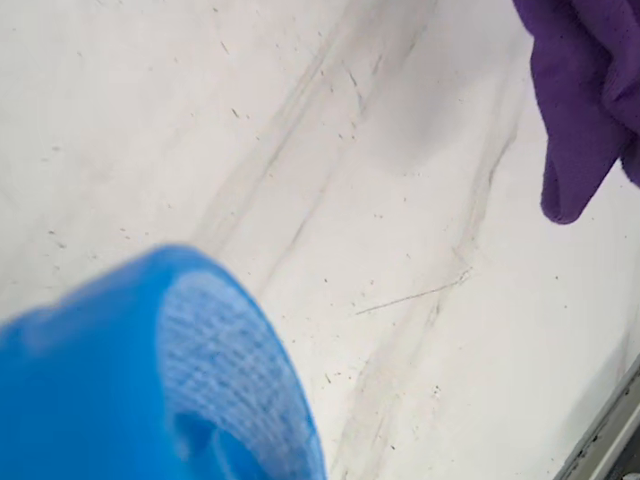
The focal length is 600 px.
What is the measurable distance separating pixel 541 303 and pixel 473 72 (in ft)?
0.501

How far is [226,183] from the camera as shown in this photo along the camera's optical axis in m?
0.293

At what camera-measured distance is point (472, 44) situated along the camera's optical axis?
0.429m

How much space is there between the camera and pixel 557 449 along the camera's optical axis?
42.2 cm

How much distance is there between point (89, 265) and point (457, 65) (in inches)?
10.91

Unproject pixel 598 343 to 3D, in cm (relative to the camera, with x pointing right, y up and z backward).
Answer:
(20.1, -7.4, -46.9)

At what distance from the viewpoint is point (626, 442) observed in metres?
0.463

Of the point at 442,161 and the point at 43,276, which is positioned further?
the point at 442,161

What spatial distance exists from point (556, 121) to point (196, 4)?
0.175 m

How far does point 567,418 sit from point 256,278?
265 millimetres

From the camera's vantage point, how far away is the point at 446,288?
378mm

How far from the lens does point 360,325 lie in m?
0.332

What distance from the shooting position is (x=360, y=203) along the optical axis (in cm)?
34.5

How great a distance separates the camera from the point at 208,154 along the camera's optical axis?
0.289 metres

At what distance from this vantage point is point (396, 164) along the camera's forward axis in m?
0.368

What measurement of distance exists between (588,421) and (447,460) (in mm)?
148

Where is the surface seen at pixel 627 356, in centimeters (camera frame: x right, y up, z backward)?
(23.2, -8.7, -49.1)

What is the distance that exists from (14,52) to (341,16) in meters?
0.186

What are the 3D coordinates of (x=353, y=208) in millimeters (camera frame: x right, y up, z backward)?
(17, 15, -341)
